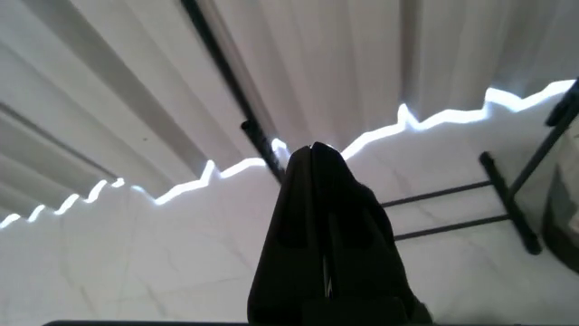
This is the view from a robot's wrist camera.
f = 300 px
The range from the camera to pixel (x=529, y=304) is 95.1 cm.
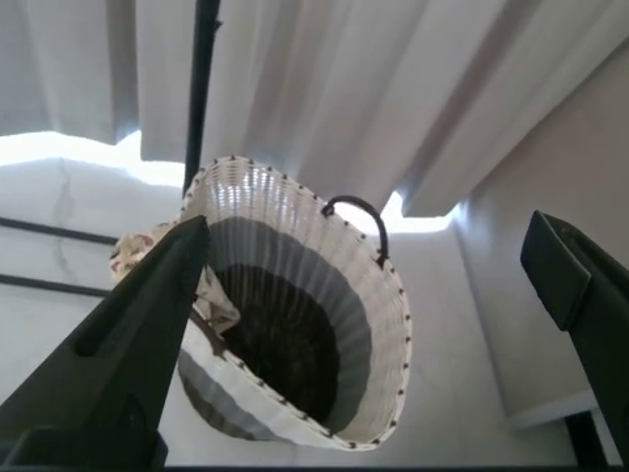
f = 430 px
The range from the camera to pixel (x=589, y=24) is 90.4 cm.
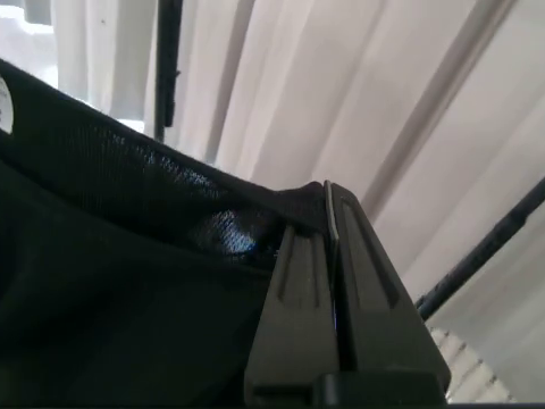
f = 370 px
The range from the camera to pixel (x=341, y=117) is 100.4 cm.
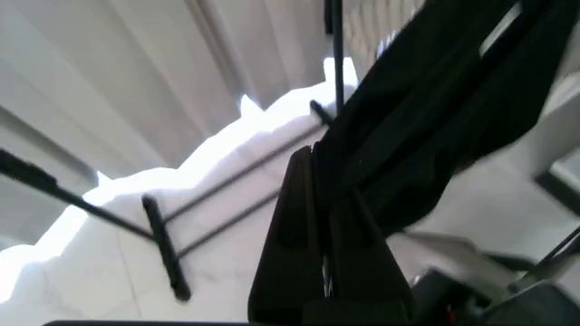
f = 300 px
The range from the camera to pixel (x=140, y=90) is 93.0 cm.
